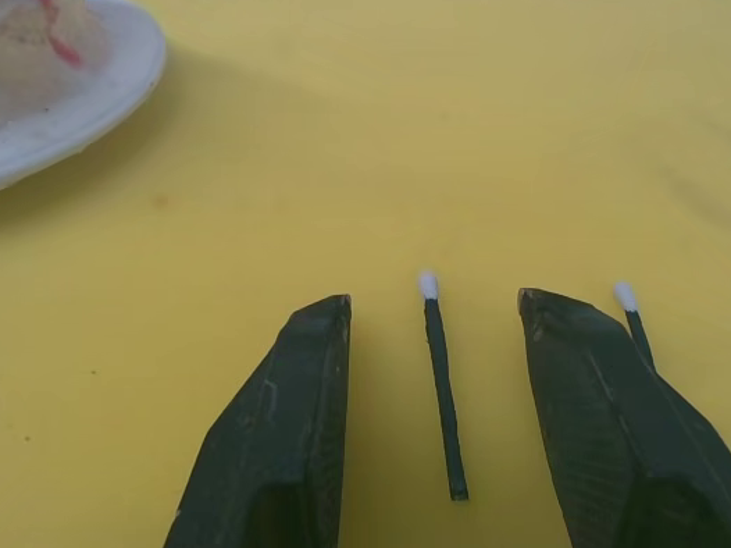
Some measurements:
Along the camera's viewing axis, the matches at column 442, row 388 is 3.9 in out.
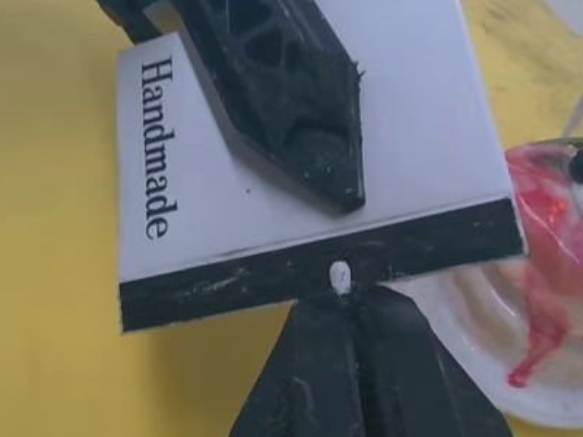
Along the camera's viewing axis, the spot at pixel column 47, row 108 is 10.0 in out.
